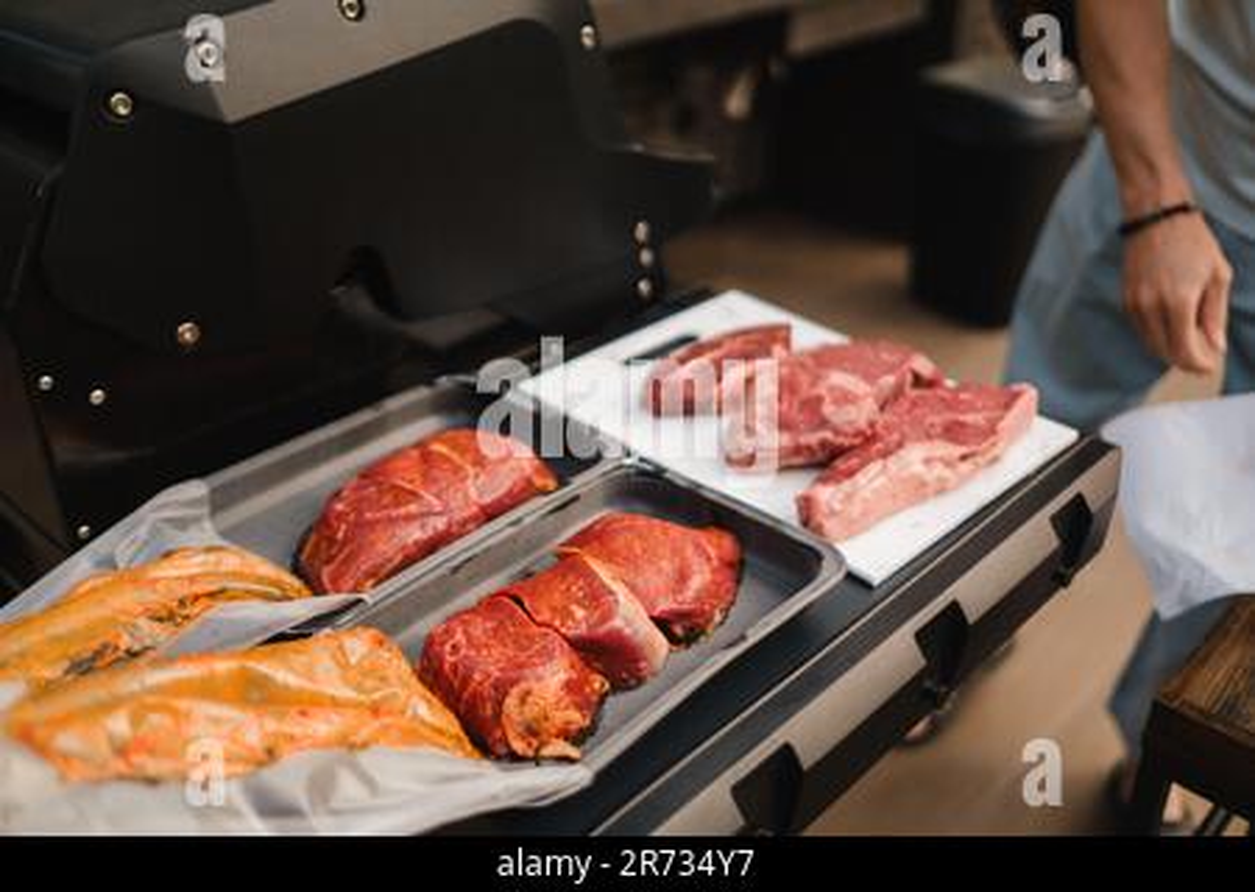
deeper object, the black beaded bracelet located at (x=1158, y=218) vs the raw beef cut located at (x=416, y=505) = The black beaded bracelet.
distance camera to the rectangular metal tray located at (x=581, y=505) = 1.189 m.
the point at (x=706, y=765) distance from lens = 1.003 m.
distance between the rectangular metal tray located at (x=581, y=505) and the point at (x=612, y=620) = 0.141 m.
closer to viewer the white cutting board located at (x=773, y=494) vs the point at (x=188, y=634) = The point at (x=188, y=634).
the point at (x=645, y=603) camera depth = 1.104 m.
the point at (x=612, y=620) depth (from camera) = 1.068 m.
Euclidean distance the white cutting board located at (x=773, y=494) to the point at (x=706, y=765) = 0.273 m.
